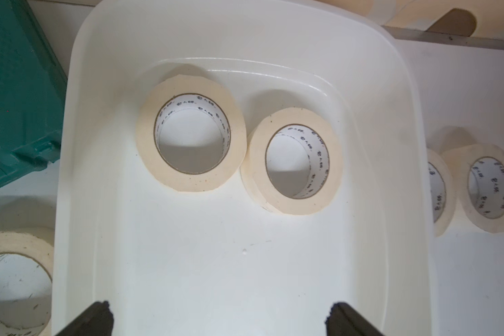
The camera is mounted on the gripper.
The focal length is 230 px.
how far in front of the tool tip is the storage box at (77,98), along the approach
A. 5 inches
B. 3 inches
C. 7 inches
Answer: A
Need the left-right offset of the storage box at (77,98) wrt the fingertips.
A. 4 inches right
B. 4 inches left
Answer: B
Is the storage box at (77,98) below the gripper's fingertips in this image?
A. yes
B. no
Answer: B
